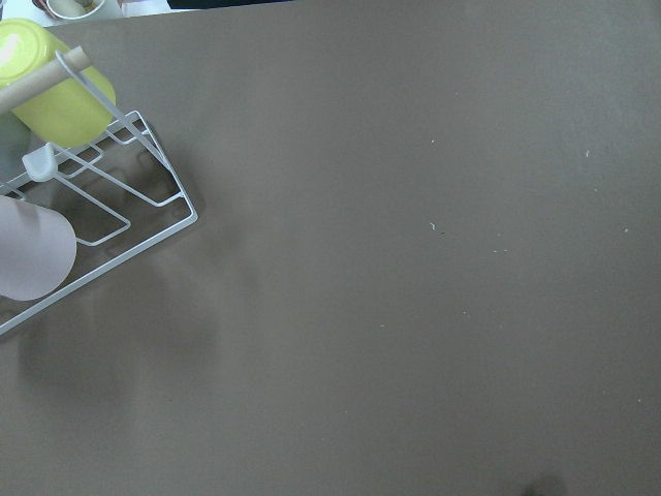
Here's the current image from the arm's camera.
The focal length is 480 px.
pixel (508,79) depth from viewpoint = 485 millimeters
camera-to-pixel (168,125) distance = 496 millimeters
closer: pixel (553,123) or pixel (59,133) = Pixel (59,133)
sensor-to-pixel (489,32) distance = 498 millimeters
